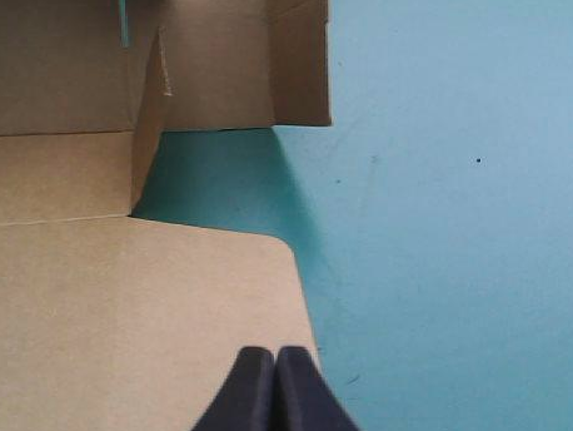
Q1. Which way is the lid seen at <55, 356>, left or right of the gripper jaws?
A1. left

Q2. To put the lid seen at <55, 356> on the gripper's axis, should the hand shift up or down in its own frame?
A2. down

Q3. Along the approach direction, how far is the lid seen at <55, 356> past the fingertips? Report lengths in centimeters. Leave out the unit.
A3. 15.9

